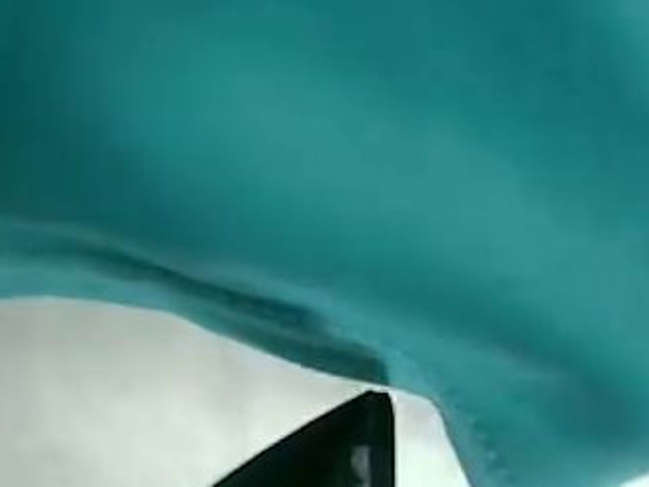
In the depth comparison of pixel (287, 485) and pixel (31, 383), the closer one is pixel (287, 485).
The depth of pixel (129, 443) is 15.2 centimetres.
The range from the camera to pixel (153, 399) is 14.3 centimetres.
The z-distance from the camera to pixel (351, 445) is 11.9 centimetres.
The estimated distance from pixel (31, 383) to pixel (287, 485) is 5.3 centimetres.
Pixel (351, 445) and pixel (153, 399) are 3.8 centimetres apart.
